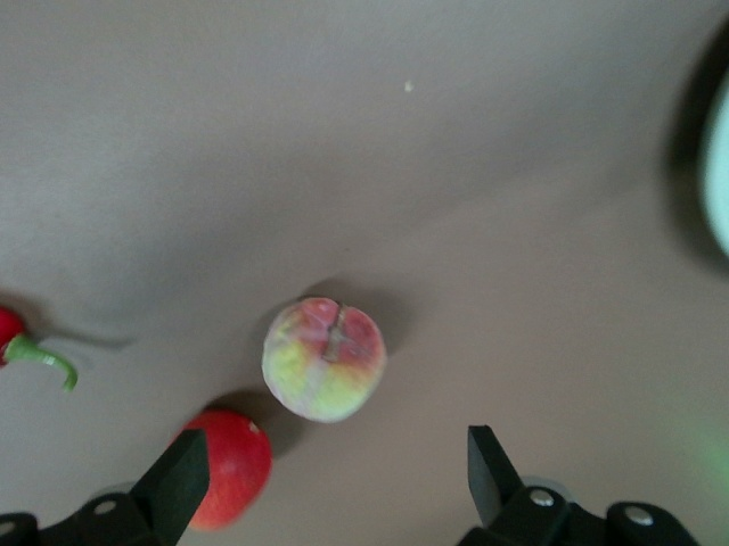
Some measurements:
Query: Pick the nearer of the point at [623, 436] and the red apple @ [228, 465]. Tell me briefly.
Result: The red apple @ [228, 465] is nearer the lens.
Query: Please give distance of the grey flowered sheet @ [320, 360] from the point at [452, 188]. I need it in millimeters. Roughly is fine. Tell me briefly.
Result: I don't see the grey flowered sheet anywhere in the frame.
